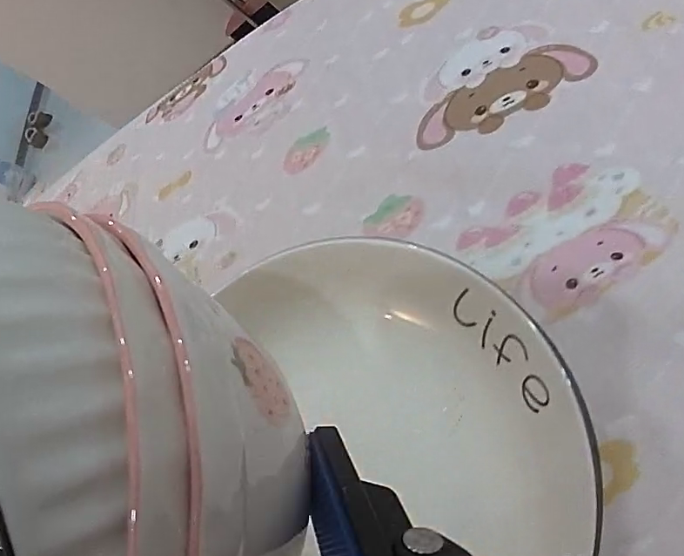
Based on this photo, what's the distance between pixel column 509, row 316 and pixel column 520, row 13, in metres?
Between pixel column 509, row 316 and pixel column 520, row 13, the distance is 0.185 m.

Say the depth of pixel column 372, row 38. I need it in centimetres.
Along the camera's viewing axis, pixel column 372, row 38 is 30.9 cm out.

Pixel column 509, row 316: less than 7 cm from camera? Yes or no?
No.

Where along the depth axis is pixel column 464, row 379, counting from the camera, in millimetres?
Relative to the camera, pixel column 464, row 379 sits at a depth of 184 mm.

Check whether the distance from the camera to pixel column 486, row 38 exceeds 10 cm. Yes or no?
Yes.

